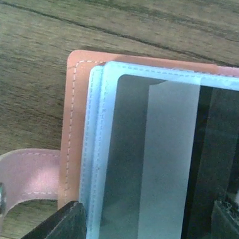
> What move in the gripper's own frame would carry the fingertips to the dark card at [222, 141]?
Right: 2.7 cm / up: 2.8 cm / forward: 1.0 cm.
